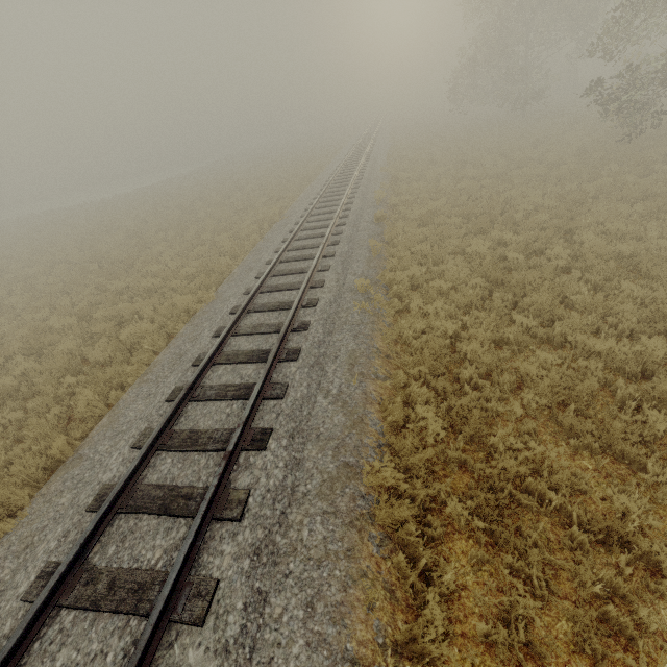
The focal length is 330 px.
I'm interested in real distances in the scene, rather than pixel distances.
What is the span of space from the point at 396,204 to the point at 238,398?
12955 mm

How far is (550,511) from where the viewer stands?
4.36 m

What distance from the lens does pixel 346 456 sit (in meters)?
5.09

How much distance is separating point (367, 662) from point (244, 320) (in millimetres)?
7112

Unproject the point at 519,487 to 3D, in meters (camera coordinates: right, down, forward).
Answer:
(2.67, 2.21, 4.79)

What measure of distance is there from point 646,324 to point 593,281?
1.91 meters

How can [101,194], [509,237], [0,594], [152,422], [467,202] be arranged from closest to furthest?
[0,594] < [152,422] < [509,237] < [467,202] < [101,194]

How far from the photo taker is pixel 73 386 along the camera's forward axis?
332 inches

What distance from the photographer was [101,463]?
5.88 metres

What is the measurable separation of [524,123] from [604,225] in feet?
83.3

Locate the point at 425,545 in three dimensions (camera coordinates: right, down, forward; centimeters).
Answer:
(122, 280, 440)

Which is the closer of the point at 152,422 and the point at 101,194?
the point at 152,422

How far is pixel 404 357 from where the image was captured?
7.18 metres

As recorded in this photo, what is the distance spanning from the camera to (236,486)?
4848 mm

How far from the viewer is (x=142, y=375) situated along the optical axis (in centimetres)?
797

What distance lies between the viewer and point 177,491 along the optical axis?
489 cm

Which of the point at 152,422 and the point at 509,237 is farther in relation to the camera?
the point at 509,237

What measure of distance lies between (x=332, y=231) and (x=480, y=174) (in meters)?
9.48

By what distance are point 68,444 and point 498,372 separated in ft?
27.8

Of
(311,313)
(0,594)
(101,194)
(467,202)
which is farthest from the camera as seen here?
(101,194)

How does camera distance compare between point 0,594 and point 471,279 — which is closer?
point 0,594

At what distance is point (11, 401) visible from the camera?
874cm
